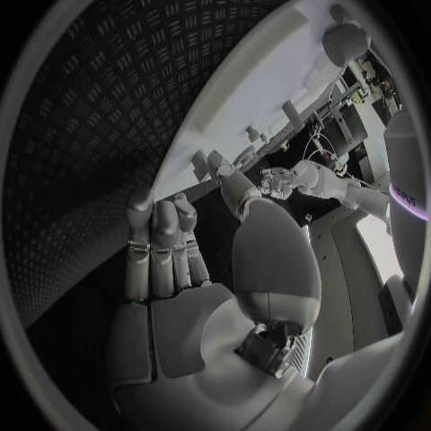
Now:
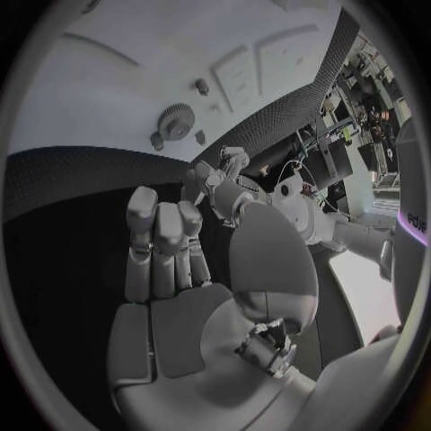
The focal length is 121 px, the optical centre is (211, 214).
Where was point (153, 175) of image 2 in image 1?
[214, 186]
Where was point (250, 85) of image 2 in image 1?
[284, 124]
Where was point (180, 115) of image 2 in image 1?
[247, 156]
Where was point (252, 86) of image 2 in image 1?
[285, 123]
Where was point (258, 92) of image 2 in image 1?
[287, 122]
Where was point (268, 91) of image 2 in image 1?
hidden
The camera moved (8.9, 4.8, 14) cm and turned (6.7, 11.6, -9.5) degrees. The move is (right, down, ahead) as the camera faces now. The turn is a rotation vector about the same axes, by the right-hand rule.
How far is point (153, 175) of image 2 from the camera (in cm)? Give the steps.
Same point in image 1: (214, 186)
Lens distortion: too large to triangulate
Depth ≈ 30.3 cm
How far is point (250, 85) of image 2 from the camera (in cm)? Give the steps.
Same point in image 1: (284, 124)
Lens distortion: too large to triangulate
Depth ≈ 15.1 cm
